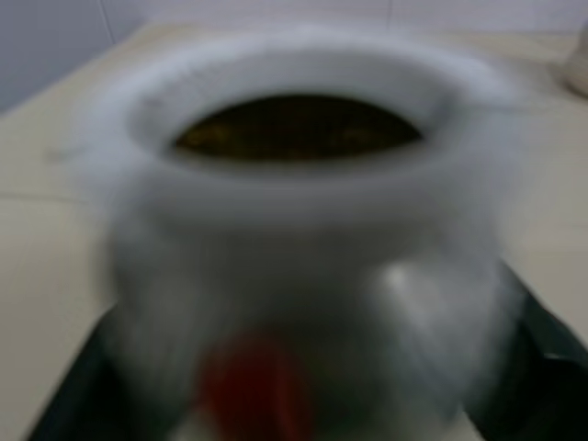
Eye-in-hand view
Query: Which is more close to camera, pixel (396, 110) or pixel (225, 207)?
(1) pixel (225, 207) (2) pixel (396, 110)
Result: 1
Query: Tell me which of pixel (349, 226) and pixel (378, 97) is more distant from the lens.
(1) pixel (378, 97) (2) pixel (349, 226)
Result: 1
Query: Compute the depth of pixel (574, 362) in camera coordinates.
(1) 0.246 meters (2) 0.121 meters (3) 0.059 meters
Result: 3
